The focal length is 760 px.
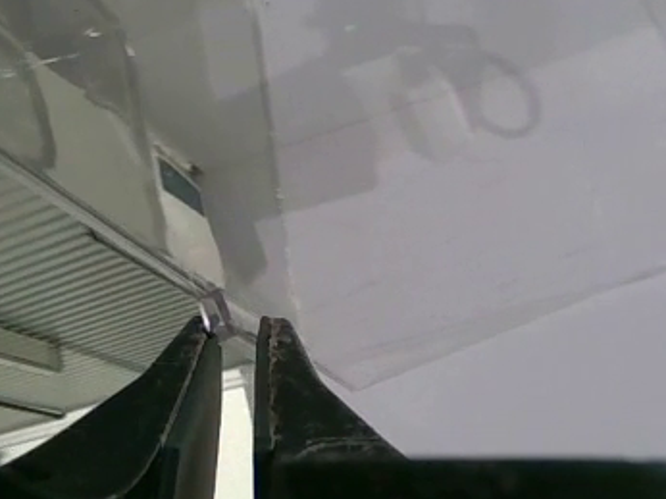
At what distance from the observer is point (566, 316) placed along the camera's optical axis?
0.727 metres

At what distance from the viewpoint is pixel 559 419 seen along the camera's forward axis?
70.8 centimetres

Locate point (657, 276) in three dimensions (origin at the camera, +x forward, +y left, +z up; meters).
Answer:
(0.720, -0.296, -0.025)

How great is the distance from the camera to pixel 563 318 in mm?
727

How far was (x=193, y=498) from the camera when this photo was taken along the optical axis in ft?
0.285

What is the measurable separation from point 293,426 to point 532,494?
0.057 m

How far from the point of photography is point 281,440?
84 millimetres

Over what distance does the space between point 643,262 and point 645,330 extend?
0.209 feet

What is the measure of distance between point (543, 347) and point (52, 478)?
0.696 metres

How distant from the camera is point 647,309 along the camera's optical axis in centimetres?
71.4

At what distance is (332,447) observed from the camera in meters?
0.083

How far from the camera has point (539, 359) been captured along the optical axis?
2.374ft

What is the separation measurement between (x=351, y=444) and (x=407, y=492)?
52mm

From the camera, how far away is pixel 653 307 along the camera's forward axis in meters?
0.712

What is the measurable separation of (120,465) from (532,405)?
2.241 ft

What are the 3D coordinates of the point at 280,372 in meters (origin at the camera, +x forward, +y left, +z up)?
(0.109, 0.008, -0.018)

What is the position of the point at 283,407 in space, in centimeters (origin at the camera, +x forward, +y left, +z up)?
(9.6, 0.6, -2.0)
